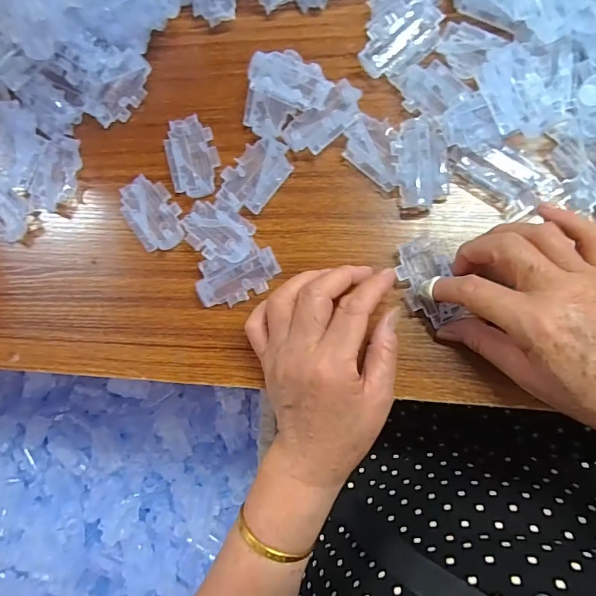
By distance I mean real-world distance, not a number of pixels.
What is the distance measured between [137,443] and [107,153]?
47.3cm

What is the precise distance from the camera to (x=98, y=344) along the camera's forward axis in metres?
0.384

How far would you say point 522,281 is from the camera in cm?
27.8

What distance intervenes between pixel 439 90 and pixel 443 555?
0.351m

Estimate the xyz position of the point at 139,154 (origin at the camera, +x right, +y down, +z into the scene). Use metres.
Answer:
(-0.145, -0.132, 0.404)

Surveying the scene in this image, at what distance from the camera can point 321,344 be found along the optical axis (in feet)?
0.957

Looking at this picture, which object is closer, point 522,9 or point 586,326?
point 586,326

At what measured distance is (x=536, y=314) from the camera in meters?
0.263

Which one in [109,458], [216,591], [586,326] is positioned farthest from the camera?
[109,458]

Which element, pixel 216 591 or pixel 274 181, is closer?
pixel 216 591

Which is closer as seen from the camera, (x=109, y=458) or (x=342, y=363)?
(x=342, y=363)

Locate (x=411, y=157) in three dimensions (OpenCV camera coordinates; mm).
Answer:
(87, -109, 342)

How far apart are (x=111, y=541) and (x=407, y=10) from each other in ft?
2.584

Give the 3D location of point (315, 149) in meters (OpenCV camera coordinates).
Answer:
(0.015, -0.122, 0.363)

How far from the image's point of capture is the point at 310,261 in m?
0.363

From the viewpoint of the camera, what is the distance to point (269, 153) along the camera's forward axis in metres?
0.370

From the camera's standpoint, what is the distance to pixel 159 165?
401mm

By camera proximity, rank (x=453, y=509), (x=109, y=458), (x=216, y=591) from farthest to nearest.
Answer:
(x=109, y=458) > (x=453, y=509) > (x=216, y=591)

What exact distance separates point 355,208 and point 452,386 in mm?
157

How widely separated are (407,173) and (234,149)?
0.151 meters

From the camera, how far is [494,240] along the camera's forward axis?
0.287m

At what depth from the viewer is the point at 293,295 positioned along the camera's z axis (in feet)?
1.006

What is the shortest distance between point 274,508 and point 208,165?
0.915 ft
